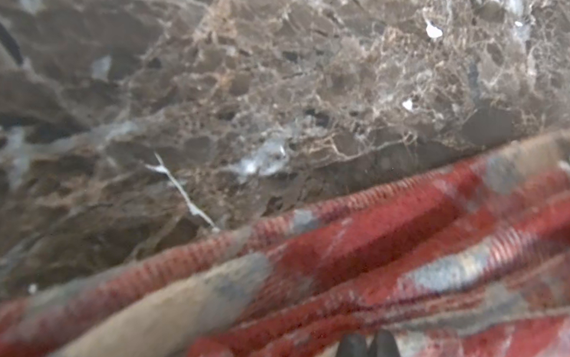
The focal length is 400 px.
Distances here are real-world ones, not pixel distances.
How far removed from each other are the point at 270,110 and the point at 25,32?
61 millimetres

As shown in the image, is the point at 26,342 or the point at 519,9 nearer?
the point at 26,342

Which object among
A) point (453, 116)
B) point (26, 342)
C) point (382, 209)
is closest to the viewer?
point (26, 342)

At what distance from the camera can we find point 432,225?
0.13m

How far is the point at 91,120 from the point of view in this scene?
0.362ft

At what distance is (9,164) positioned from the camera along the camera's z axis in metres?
0.11

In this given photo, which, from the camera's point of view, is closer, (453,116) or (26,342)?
(26,342)

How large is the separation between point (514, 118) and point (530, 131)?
0.01m

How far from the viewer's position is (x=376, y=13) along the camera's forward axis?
13.4cm

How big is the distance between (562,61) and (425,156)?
9.5 centimetres

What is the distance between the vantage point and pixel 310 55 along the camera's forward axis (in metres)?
0.13

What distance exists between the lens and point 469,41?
14.7 cm

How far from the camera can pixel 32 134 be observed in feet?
0.35

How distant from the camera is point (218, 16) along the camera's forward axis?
0.391 feet

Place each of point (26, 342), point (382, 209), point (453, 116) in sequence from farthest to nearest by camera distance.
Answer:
point (453, 116)
point (382, 209)
point (26, 342)

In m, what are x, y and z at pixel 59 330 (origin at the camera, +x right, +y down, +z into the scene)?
(-0.047, 0.030, 0.102)

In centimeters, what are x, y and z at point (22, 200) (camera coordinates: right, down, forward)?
(-5.8, 0.4, 10.7)

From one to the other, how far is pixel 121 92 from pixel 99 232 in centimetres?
3.3

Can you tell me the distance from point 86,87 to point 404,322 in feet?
0.33

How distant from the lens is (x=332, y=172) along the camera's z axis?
128 millimetres

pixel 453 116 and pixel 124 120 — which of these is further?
pixel 453 116

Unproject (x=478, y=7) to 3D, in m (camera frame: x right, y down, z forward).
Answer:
(0.081, -0.067, 0.149)

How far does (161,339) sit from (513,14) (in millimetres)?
172
